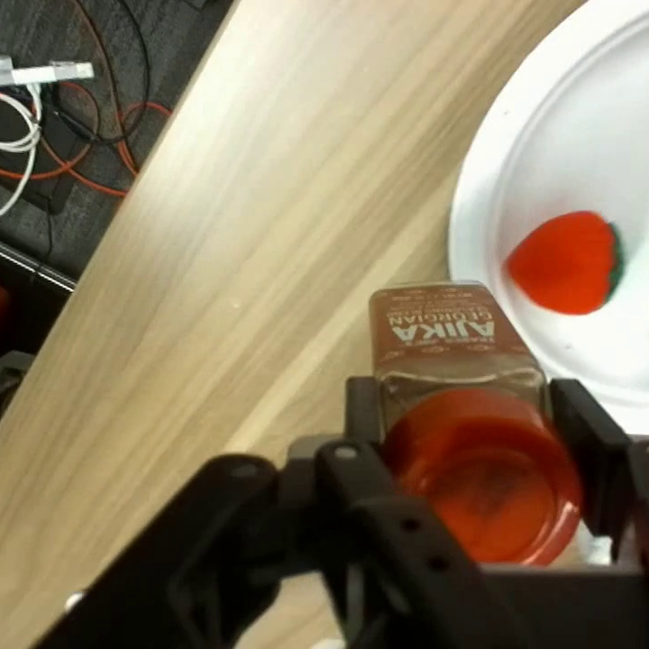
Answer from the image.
Q: Is the red strawberry at (x=568, y=261) more than 8.2 cm wide from edge to edge? (Y/N)
A: N
Q: Identify the direction, left or right, in which the white plate at (x=486, y=207) must move to be horizontally centred in the picture.
A: left
